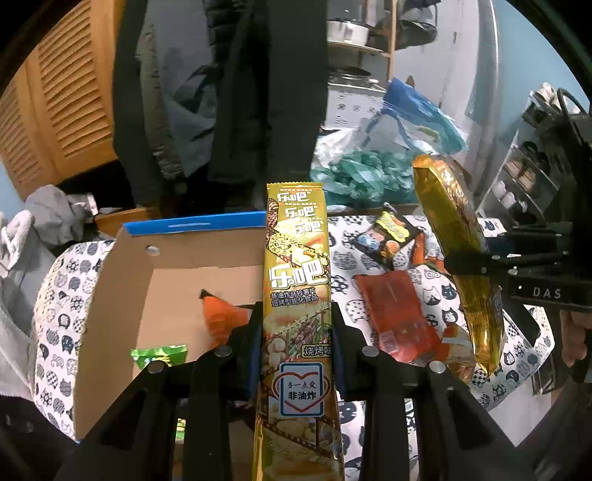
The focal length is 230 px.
| green packet pixel | (x=159, y=353) |
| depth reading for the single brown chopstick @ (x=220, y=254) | Can't see any single brown chopstick. |
| dark packet (x, y) | (x=385, y=237) |
| cat-patterned tablecloth position in the image | (x=444, y=292) |
| direct distance the surface at (x=126, y=272)–the surface at (x=134, y=94) | 40.0 cm. |
